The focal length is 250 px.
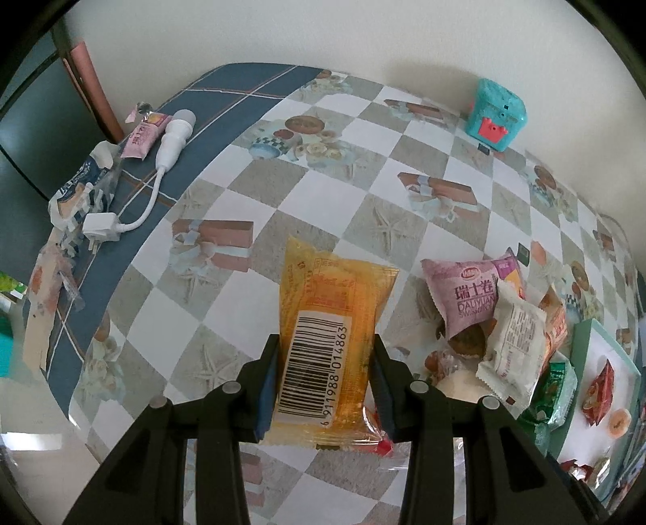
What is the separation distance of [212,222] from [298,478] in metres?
0.24

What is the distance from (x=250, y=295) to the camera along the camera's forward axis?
196 millimetres

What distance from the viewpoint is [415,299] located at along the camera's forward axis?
0.638ft

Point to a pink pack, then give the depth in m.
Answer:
(468, 295), 0.162 m

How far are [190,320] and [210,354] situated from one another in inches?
1.38

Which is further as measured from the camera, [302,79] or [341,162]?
[302,79]

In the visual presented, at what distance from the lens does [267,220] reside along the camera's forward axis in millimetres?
221

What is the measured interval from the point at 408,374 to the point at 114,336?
260 mm

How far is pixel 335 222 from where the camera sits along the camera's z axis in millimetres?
220

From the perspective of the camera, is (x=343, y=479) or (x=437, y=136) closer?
(x=343, y=479)

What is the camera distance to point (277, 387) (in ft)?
0.30

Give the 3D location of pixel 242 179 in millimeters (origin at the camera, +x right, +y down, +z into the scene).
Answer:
(-84, -104, 240)

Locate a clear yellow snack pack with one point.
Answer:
[327,323]

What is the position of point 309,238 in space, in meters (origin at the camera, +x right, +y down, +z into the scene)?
(-0.011, -0.034, 0.214)

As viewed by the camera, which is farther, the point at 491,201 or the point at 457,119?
the point at 457,119

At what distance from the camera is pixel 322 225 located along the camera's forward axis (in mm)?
219

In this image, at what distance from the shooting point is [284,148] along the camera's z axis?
25.7 cm

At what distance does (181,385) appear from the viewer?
0.549ft

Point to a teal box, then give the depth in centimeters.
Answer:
(495, 113), 21.7 centimeters

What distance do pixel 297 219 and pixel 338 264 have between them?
11.5cm
